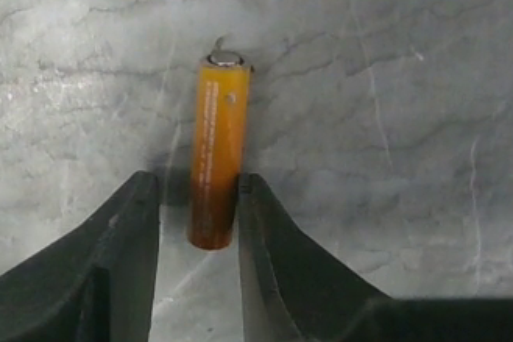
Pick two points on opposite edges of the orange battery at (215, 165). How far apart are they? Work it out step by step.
Physical size ~ 4.5 cm
Edges: (208, 249), (226, 52)
Apparent size = sqrt((226 - 208)**2 + (249 - 52)**2) = 198 px
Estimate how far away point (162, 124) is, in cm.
14.7
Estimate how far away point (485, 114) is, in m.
0.15
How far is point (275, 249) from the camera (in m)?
0.10
